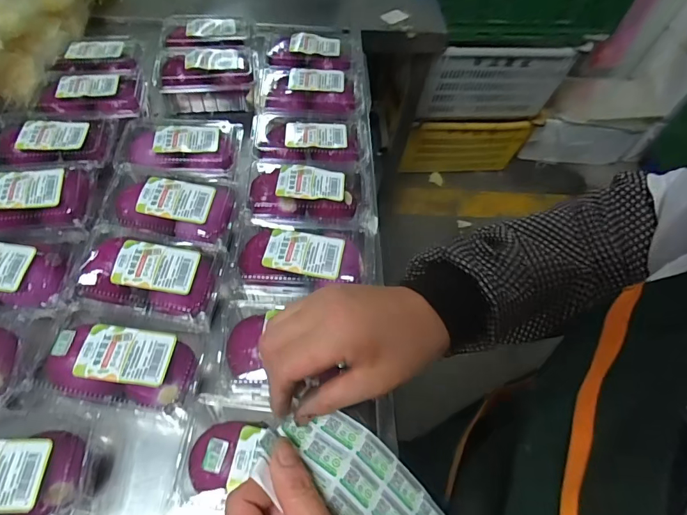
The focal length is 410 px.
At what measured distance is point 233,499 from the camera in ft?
0.746

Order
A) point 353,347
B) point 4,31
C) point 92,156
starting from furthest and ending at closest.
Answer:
1. point 4,31
2. point 92,156
3. point 353,347

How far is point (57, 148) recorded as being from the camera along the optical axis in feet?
1.742

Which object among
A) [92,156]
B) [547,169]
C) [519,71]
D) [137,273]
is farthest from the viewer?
[547,169]

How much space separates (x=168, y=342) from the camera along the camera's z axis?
16.27 inches

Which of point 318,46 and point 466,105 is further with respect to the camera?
point 466,105

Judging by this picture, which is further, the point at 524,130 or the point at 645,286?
the point at 524,130

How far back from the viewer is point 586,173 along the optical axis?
68.22 inches

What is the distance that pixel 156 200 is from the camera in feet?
1.627

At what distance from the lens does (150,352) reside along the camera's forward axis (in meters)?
0.404

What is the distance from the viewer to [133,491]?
417 millimetres

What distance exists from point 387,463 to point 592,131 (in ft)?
5.277

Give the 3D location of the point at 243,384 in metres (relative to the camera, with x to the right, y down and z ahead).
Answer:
(-0.101, 0.127, 0.406)

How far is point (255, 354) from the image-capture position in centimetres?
41.7

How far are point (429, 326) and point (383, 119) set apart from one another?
4.102 feet

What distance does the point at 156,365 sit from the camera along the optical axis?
398mm

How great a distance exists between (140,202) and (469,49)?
102.0 cm

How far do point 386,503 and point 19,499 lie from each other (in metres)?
0.307

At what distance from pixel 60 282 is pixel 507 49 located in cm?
123.4

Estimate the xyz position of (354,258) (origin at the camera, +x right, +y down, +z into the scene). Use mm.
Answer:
(12, 1, 506)

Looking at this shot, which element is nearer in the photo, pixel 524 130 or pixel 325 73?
pixel 325 73

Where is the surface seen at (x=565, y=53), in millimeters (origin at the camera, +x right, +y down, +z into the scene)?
(624, -578, 1233)

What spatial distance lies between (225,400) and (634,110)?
172.3cm
